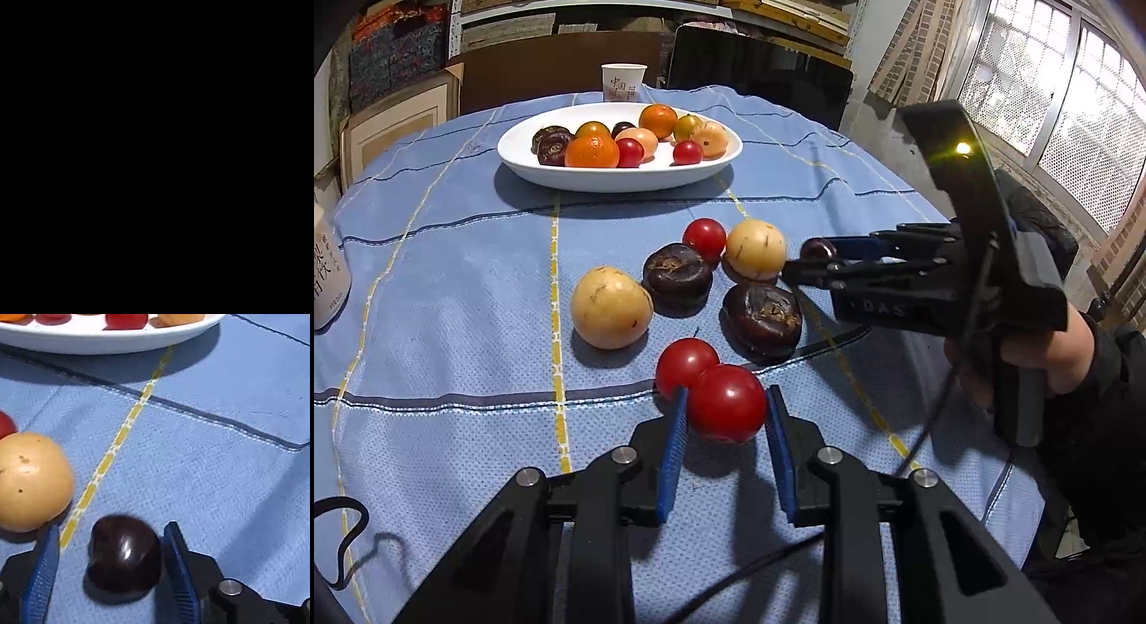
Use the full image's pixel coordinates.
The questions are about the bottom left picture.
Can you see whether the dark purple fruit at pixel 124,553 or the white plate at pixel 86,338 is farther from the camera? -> white plate
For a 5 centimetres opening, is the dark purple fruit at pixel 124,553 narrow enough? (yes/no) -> Yes.
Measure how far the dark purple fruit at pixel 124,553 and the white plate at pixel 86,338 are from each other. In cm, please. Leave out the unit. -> 11.7
